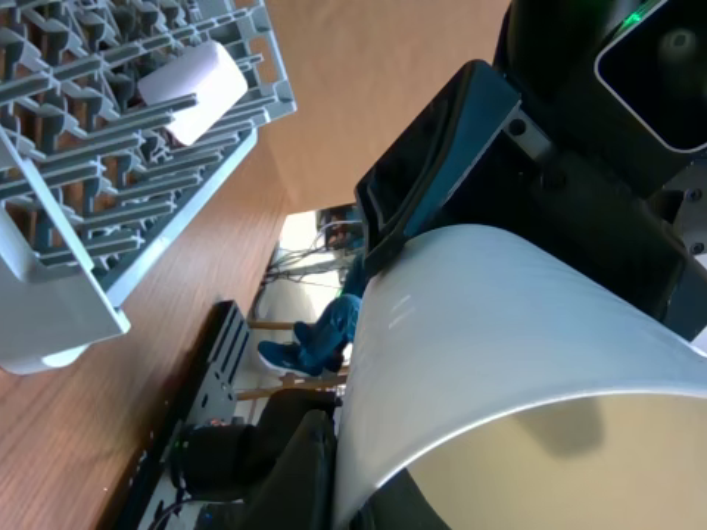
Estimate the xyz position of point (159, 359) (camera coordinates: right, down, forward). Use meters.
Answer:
(-0.189, 0.092, 0.457)

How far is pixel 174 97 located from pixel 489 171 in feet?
1.154

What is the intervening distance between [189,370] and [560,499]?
0.449 metres

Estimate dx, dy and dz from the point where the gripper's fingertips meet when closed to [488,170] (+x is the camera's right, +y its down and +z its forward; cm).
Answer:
(5.2, -6.7, 7.3)

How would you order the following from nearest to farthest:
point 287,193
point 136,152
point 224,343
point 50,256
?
1. point 50,256
2. point 136,152
3. point 224,343
4. point 287,193

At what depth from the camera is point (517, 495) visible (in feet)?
0.378

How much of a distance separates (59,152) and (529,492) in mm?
381

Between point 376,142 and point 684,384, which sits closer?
point 684,384

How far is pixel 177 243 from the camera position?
518 millimetres

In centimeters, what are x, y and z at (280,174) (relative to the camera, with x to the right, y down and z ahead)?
(-13.3, -16.5, 86.7)

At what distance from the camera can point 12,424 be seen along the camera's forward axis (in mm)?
300

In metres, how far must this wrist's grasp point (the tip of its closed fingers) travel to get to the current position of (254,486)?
0.339

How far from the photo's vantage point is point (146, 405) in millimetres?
428

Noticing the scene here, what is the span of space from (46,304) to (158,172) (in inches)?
8.73

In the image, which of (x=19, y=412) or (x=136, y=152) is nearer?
(x=19, y=412)

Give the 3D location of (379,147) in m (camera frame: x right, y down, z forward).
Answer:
(0.043, -0.201, 0.824)

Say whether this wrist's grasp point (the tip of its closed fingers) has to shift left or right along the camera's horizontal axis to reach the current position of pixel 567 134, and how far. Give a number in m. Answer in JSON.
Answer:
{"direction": "right", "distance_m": 0.074}

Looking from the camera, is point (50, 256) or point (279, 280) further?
point (279, 280)

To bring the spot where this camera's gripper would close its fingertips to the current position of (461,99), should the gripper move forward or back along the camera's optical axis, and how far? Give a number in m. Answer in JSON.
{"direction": "forward", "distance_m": 0.040}

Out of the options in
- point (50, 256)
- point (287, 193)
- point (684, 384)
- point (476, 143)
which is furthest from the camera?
point (287, 193)

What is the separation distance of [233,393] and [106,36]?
385 millimetres

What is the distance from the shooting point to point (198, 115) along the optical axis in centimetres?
44.0

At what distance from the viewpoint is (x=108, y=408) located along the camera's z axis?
1.259ft

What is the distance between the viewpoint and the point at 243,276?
2.184ft

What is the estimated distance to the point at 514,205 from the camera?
0.168m

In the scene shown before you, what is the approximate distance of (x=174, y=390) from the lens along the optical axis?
473 millimetres

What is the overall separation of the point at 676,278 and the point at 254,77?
0.608m
